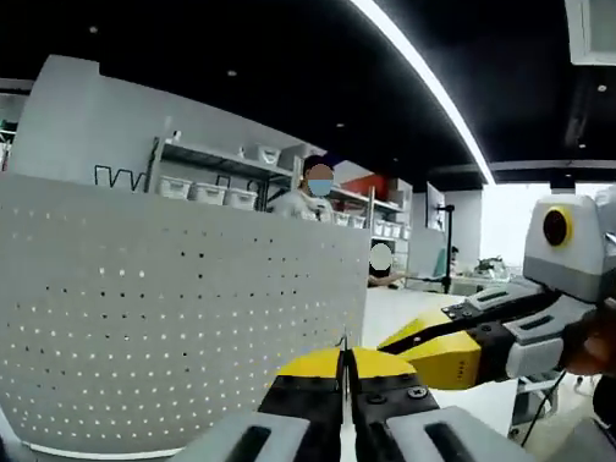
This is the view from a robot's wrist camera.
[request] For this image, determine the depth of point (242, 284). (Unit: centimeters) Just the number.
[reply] 34.0
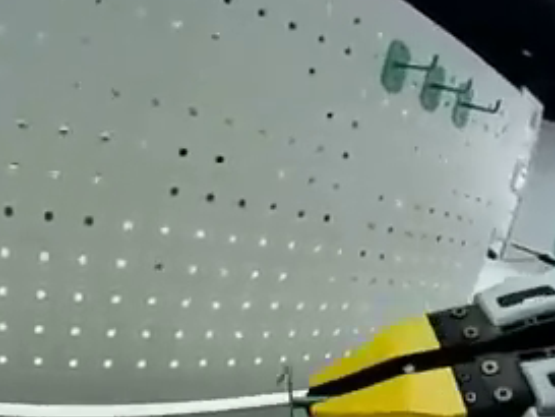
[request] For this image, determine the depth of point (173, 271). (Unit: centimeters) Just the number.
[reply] 28.5
